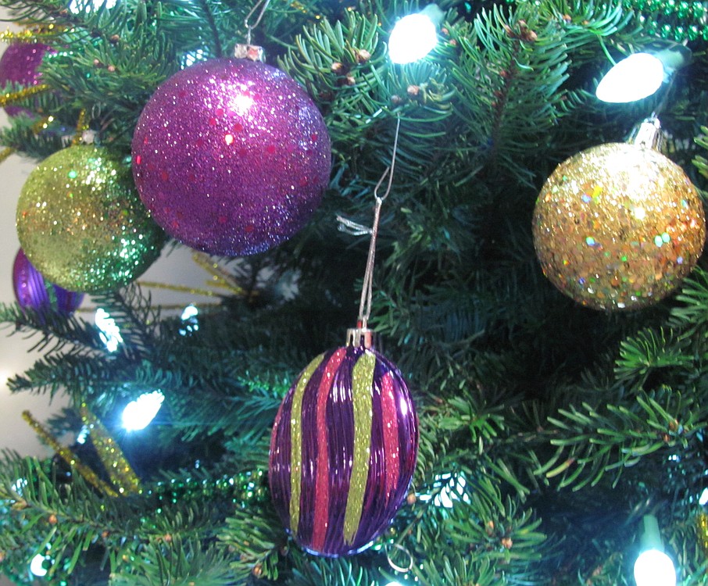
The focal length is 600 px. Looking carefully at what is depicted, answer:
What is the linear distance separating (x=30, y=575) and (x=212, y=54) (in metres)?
0.40

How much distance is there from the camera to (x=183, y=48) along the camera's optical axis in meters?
0.40

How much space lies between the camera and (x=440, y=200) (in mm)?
395

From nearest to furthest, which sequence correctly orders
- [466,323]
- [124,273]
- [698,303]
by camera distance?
[698,303] < [124,273] < [466,323]

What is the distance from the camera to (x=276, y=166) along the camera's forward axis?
0.31m

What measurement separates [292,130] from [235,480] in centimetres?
24

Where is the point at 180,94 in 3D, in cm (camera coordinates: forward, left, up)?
(31, 9, 10)

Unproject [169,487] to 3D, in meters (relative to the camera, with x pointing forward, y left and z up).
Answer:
(0.44, 0.14, -0.14)

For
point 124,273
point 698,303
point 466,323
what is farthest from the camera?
point 466,323

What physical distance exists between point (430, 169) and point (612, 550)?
263 millimetres

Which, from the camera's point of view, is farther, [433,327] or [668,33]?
[433,327]

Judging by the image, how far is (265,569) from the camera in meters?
0.36

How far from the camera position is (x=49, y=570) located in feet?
1.27

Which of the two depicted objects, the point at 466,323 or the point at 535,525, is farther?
the point at 466,323

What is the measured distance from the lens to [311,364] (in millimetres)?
344

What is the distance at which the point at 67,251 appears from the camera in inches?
14.7

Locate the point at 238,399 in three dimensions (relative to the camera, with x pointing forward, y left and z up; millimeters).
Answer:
(471, 90, -83)

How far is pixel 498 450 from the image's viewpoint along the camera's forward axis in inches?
14.9

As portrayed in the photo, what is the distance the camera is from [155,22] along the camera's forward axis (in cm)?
39

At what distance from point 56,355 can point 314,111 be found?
12.8 inches

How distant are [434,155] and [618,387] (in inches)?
7.2

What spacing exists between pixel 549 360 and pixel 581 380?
28 millimetres

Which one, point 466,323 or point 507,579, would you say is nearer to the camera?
point 507,579
